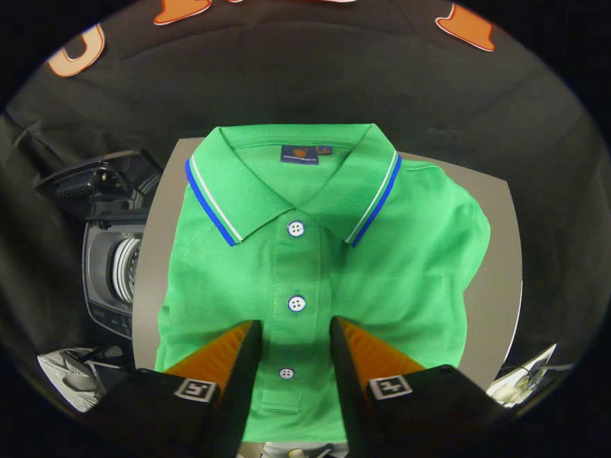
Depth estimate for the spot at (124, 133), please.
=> Roughly 49.9 centimeters.
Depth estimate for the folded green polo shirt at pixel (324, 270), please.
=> Roughly 12.5 centimeters.
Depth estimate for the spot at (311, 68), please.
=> Roughly 35.0 centimeters.
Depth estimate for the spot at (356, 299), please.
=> Roughly 12.4 centimeters.
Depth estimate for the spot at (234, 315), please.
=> Roughly 11.8 centimeters.
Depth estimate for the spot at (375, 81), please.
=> Roughly 37.1 centimeters.
